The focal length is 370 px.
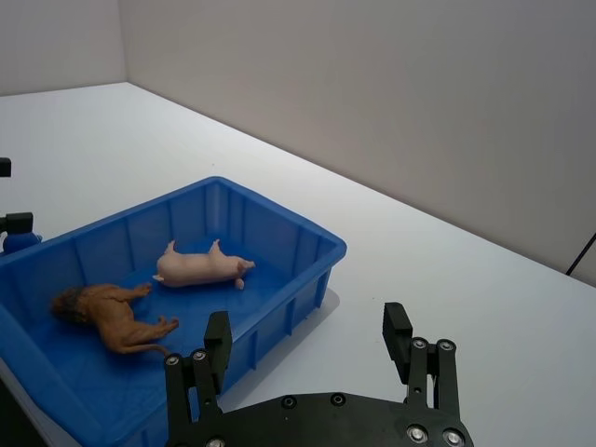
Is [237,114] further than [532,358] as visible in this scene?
Yes

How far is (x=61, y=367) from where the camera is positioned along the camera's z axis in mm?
277

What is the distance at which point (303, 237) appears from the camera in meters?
0.363

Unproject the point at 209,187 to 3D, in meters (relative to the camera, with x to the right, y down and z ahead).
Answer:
(-0.096, -0.040, 0.404)

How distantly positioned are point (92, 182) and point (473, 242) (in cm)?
53.6

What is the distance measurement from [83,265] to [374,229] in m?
0.345

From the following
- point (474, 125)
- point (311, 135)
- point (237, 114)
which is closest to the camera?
point (474, 125)

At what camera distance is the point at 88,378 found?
27.3cm

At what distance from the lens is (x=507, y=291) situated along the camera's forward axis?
428 mm

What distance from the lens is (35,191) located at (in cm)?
47.7

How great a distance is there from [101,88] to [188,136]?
1.044ft

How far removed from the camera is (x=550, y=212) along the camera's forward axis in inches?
18.50

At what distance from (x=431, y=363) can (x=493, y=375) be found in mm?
235

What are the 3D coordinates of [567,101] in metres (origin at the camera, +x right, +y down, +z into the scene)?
(0.310, -0.140, 0.415)

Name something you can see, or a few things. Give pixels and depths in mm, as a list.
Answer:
- lion (113, 318): 282 mm
- table (307, 340): 333 mm
- pig (206, 266): 357 mm
- box (280, 234): 381 mm

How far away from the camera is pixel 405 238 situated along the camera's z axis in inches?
19.31

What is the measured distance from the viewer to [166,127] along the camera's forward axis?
69.4 cm

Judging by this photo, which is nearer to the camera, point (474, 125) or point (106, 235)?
point (106, 235)
